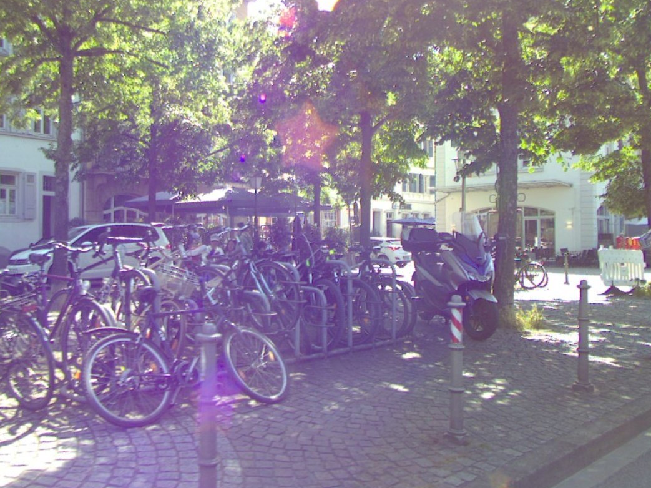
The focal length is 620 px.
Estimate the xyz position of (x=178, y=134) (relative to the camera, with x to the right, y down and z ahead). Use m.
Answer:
(-4.28, -3.09, 17.56)

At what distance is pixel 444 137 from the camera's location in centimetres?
980

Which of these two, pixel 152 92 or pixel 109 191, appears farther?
pixel 109 191

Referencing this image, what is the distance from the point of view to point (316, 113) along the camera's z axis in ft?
34.9

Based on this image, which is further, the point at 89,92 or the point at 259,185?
the point at 259,185

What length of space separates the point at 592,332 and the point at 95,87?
8.83 m

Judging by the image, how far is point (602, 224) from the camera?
34823 millimetres

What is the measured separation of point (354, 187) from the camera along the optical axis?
16994mm

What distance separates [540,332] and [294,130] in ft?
27.2

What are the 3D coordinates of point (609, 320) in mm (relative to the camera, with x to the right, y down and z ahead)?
(4252, 1112, 10474)

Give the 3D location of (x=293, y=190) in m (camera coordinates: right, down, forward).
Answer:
(-1.55, -2.36, 28.57)

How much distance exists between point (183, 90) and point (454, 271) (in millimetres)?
4594

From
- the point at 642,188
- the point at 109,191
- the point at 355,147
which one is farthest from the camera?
the point at 109,191

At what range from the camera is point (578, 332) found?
866cm

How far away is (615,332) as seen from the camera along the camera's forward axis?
883 cm

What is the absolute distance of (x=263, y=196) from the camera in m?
23.7

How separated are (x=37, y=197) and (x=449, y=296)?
64.3ft

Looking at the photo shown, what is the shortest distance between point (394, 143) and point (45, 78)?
8661 millimetres

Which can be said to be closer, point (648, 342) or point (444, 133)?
point (648, 342)

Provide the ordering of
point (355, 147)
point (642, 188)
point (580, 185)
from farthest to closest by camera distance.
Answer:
point (580, 185) > point (355, 147) > point (642, 188)

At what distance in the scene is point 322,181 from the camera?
80.6 feet

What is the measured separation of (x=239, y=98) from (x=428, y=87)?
4.16 metres

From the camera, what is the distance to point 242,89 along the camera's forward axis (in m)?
9.55
